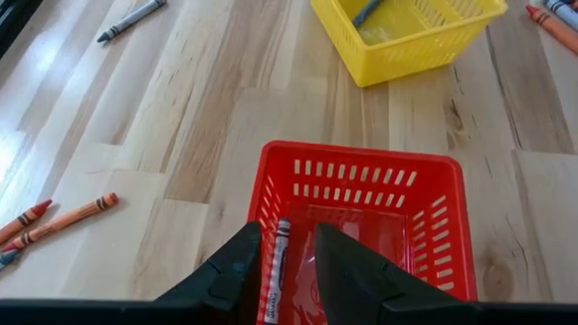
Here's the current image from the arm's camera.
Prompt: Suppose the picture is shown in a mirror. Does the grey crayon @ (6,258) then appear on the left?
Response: No.

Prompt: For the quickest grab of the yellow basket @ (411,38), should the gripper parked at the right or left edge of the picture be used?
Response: Right.

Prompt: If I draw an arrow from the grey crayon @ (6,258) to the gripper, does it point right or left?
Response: Right.

